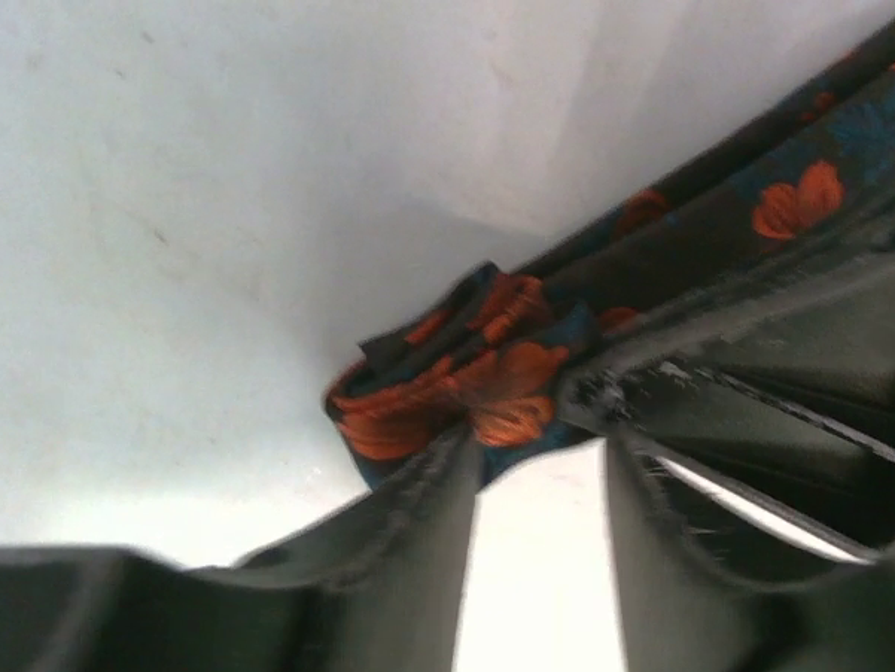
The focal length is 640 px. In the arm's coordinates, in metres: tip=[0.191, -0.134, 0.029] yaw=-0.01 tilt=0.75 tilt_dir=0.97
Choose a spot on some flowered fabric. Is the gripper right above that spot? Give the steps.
Flowered fabric: at (465, 365)
Where the gripper would land: (526, 434)
Offset right in the picture ≈ -0.013 m
Offset up in the picture ≈ 0.018 m
Picture right, in the arm's axes = (cos(yaw), sin(yaw)) = (cos(-0.01), sin(-0.01)) = (1.000, -0.010)
Picture up, in the arm's axes = (-sin(yaw), cos(yaw)) = (0.010, 1.000)
Move = offset right × picture right + offset up × picture up = -0.013 × (1.000, -0.010) + 0.018 × (0.010, 1.000) = (-0.013, 0.018) m
Target = tip + move = (0.191, -0.134) + (-0.013, 0.018) = (0.178, -0.116) m
Distance to move = √((-0.013)² + 0.018²) = 0.022 m
Lined up (within 0.02 m)? 0.022 ≥ 0.02, so no
